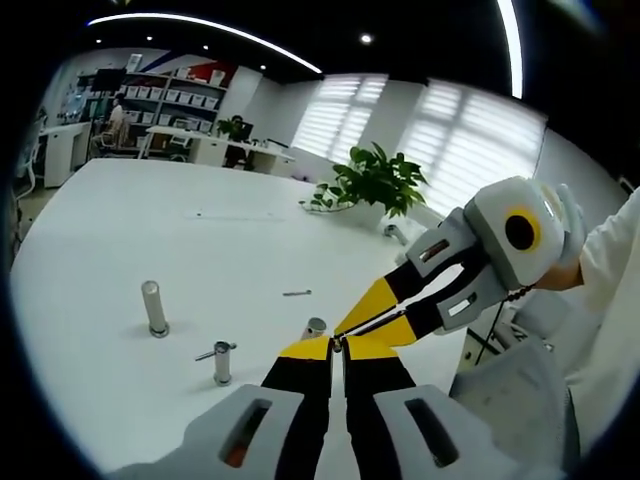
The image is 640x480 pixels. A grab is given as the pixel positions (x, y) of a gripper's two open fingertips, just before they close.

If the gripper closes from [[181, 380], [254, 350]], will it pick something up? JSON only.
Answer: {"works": true}

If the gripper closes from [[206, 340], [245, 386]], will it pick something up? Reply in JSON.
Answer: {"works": true}

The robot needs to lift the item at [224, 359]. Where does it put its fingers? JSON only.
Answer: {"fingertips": [[207, 340], [238, 390]]}

